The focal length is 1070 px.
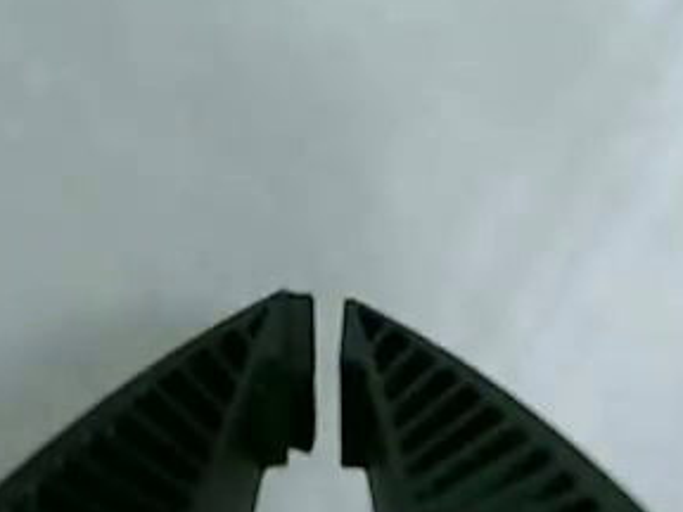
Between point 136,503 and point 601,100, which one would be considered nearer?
point 136,503

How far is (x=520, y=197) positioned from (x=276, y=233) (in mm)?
34

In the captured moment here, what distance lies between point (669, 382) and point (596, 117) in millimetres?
36

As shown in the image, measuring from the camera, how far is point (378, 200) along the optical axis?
0.147 m

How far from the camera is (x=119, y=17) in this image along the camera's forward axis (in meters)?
0.152

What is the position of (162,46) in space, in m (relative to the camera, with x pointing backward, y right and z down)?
(-0.151, -0.026, -0.030)

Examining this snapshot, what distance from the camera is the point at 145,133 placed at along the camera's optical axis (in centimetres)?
15.2

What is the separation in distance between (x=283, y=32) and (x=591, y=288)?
2.17 inches

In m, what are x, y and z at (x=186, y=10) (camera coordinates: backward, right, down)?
(-0.150, -0.022, -0.035)

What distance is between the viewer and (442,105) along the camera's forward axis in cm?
14.6

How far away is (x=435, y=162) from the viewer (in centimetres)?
14.6

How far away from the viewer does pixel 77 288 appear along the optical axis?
0.154 meters

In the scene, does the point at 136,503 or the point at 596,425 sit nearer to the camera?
the point at 136,503

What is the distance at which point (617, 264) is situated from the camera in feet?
0.468

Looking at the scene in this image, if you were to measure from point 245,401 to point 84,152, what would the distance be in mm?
58

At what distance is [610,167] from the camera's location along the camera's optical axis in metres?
0.142

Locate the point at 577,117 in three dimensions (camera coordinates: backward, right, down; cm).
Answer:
(-14.3, 3.2, -1.9)

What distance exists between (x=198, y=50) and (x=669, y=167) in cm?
6.7

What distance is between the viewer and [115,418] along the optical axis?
4.23 inches

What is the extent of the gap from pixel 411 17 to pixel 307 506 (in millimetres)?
69
